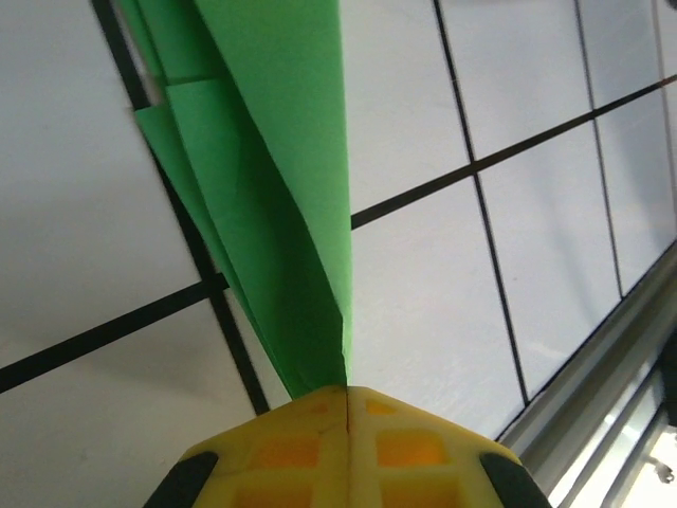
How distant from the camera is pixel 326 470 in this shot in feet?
0.197

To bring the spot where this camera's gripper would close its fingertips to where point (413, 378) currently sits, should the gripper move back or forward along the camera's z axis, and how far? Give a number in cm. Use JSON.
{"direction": "forward", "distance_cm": 3.8}

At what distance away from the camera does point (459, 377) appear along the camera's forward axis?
5.70 inches

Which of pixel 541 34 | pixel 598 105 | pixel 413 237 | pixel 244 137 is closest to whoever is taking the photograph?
pixel 244 137

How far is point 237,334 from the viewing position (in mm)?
97

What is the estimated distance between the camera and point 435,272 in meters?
0.136

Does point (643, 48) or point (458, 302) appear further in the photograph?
point (643, 48)

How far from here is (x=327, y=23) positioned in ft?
0.336

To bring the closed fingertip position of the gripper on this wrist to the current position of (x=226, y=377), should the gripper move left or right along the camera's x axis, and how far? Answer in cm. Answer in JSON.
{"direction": "left", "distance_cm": 2.6}

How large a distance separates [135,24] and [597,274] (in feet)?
0.714

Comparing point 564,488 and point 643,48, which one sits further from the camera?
point 643,48

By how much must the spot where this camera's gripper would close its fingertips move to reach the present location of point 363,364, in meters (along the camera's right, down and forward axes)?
(0.006, -0.003, 0.025)

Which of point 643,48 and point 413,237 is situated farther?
point 643,48

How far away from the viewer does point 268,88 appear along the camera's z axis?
93 millimetres

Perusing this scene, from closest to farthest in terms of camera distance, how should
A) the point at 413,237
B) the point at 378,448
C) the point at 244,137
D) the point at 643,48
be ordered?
the point at 378,448 < the point at 244,137 < the point at 413,237 < the point at 643,48

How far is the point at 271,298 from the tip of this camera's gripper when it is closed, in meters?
0.030

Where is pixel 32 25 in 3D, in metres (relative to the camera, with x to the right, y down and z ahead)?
(-0.053, -0.040, 0.073)

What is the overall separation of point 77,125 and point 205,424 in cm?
6.6

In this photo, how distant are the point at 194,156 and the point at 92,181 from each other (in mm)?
20

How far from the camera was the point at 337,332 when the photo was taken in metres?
0.103

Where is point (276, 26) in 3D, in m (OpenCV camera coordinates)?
(-0.014, -0.052, 0.094)

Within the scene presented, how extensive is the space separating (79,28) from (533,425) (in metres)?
0.193

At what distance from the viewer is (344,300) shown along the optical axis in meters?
0.106

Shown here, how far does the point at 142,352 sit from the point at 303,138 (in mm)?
58

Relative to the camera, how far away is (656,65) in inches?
9.74

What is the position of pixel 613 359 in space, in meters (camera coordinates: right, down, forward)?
(0.146, 0.054, 0.219)

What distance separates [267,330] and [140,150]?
4.7cm
